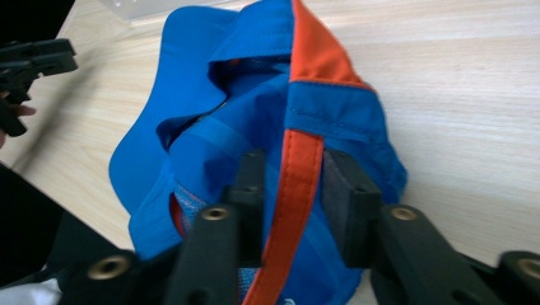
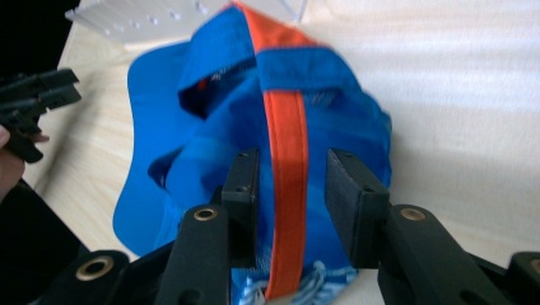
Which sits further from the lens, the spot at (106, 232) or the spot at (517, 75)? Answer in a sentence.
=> Between the spot at (517, 75) and the spot at (106, 232), the greater distance from the camera belongs to the spot at (106, 232).
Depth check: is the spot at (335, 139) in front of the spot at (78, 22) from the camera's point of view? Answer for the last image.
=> Yes
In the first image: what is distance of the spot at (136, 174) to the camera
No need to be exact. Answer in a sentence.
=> The distance from the camera to the spot at (136, 174) comes out to 10 inches.
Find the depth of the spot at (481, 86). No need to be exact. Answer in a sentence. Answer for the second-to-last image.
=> The distance between the lens and the spot at (481, 86) is 5 inches.
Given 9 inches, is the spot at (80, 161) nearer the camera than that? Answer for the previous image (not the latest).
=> No
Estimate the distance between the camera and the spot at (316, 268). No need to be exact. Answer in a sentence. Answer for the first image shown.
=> The photo places the spot at (316, 268) at a depth of 4 inches.
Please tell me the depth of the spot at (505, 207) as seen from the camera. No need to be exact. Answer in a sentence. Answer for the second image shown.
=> The spot at (505, 207) appears at a camera distance of 4 inches.
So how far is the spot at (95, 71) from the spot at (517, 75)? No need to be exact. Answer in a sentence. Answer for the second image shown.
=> A straight line from the spot at (95, 71) to the spot at (517, 75) would be 19 inches long.
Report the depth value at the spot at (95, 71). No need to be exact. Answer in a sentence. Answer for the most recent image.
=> Relative to the camera, the spot at (95, 71) sits at a depth of 16 inches.
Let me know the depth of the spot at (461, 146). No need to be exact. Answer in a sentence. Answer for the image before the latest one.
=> The camera sees the spot at (461, 146) at a depth of 5 inches.
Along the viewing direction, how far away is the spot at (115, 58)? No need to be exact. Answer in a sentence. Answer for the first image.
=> The distance between the lens and the spot at (115, 58) is 14 inches.
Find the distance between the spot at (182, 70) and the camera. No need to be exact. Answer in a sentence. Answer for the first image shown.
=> Measured from the camera, the spot at (182, 70) is 9 inches away.
